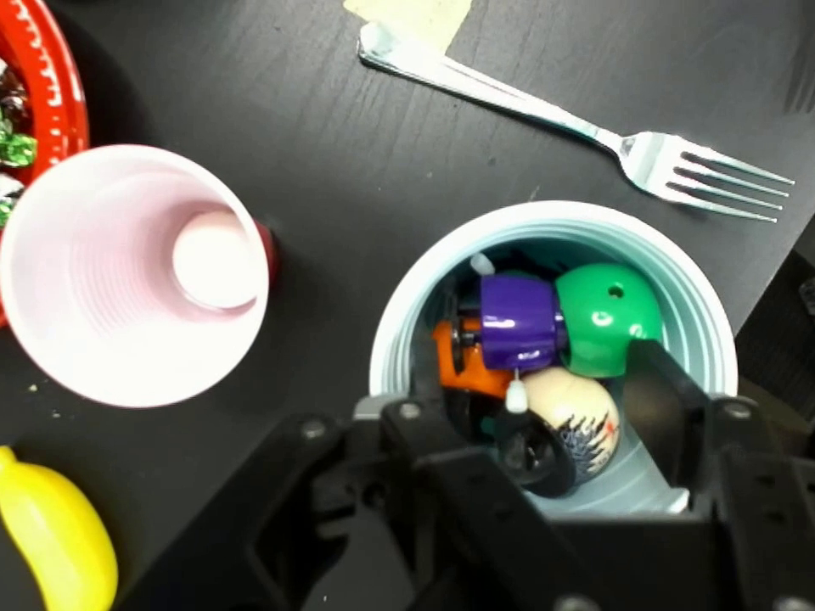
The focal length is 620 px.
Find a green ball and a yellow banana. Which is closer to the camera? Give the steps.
Green ball: at (607, 309), depth ~ 17.1 cm
Yellow banana: at (59, 535), depth ~ 27.1 cm
Comparison: 17.1 < 27.1
Closer to the camera: green ball
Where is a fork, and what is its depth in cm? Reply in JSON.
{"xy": [522, 102], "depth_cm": 27.2}
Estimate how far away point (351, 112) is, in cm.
27.7
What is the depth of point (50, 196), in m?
0.185
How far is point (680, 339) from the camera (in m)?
0.174
